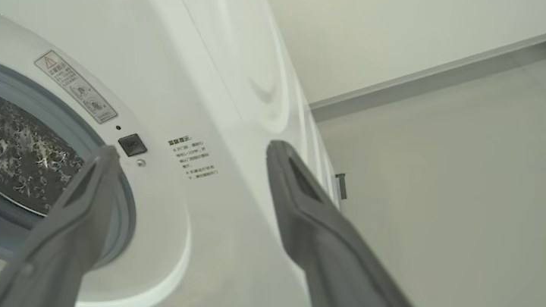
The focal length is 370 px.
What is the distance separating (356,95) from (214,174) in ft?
2.387

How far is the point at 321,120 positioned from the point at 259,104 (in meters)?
0.679

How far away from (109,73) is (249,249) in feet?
0.694

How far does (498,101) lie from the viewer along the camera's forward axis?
885 mm

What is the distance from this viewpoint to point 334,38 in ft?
2.896

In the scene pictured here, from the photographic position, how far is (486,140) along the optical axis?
32.25 inches

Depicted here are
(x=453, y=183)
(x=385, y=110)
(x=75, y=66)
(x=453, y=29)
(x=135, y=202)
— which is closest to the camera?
(x=75, y=66)

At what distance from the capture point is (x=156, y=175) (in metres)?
0.340

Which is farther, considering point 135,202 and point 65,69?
point 135,202

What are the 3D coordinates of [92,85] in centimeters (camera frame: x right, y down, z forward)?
(-14.3, -5.3, 28.0)

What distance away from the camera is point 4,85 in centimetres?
28.0

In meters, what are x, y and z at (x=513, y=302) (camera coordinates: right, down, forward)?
(0.312, 0.194, 0.591)

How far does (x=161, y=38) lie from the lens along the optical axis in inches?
9.33

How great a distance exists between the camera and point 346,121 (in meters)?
1.019

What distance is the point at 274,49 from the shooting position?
516mm

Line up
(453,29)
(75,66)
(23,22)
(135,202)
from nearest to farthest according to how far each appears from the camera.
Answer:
(23,22)
(75,66)
(135,202)
(453,29)

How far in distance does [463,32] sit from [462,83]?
139 mm

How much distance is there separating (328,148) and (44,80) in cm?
75.5

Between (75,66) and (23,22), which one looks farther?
(75,66)

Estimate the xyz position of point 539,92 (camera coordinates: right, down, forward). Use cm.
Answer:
(53.3, -12.9, 86.7)

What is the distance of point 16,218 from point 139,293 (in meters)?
0.206

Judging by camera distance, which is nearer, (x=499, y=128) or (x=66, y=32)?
(x=66, y=32)

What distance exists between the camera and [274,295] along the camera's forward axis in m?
0.420
